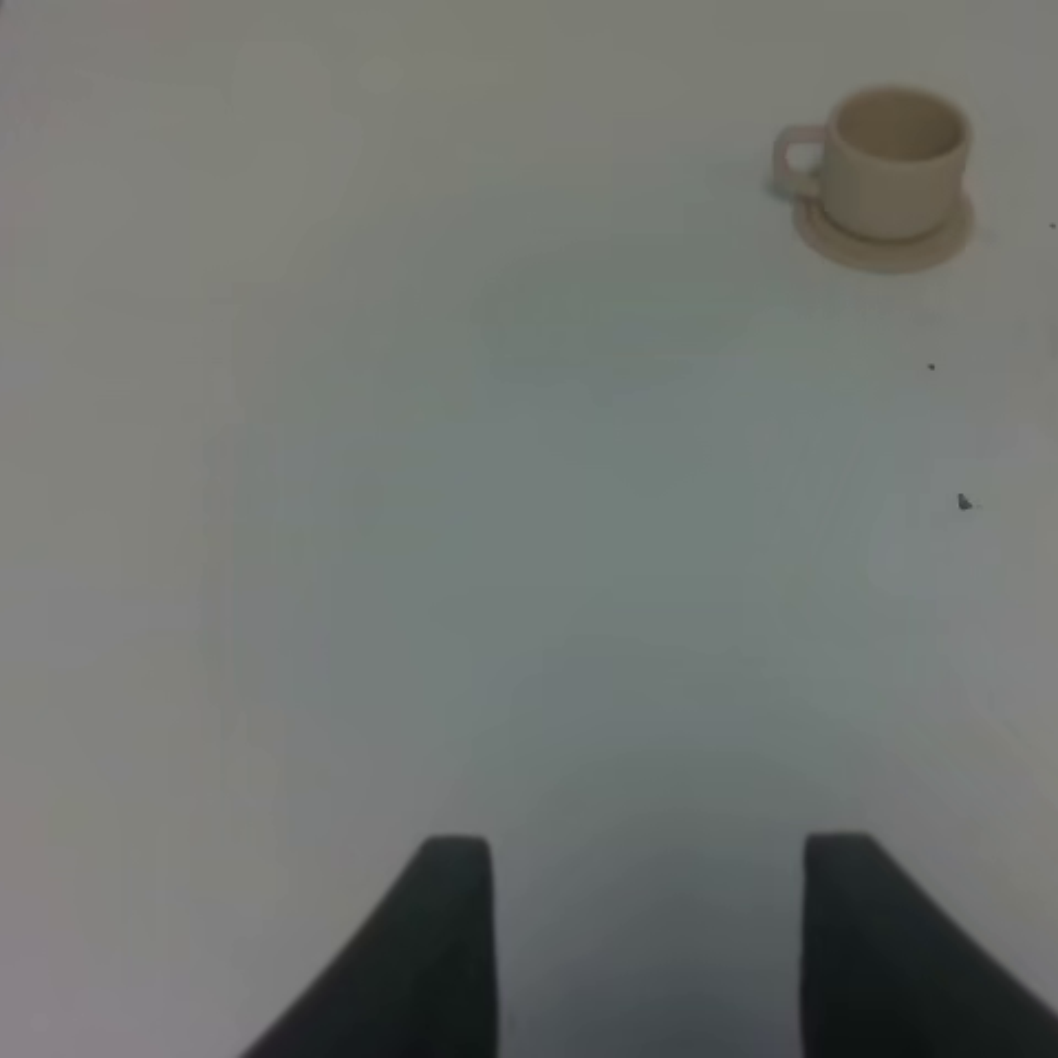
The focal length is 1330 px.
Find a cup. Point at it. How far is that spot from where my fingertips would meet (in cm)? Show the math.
Where the fingertips would meet: at (661, 863), depth ≈ 12.4 cm
Cup: at (893, 144), depth ≈ 54.8 cm
Forward = object depth - fingertip depth = 54.8 - 12.4 = 42.4 cm
Right of the fingertips ≈ 10.6 cm
Down from the fingertips ≈ -19.0 cm
Total distance = √(forward² + right² + down²) = √(42.4² + 10.6² + (-19.0)²) = 47.7 cm
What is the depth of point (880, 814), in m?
0.39
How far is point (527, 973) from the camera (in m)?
0.36
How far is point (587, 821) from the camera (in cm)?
38.6
